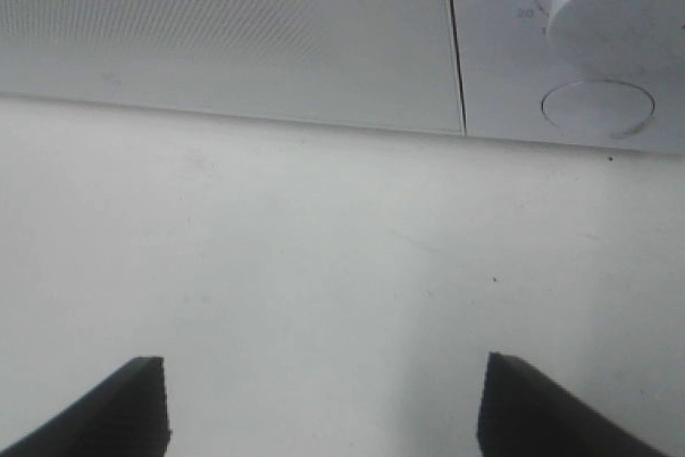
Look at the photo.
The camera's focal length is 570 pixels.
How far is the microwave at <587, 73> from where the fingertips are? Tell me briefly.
roughly 0.137 metres
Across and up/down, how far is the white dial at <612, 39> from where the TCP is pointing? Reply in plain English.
0.073 metres to the right and 0.071 metres up in the gripper frame.
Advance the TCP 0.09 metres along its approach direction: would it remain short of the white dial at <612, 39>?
No.
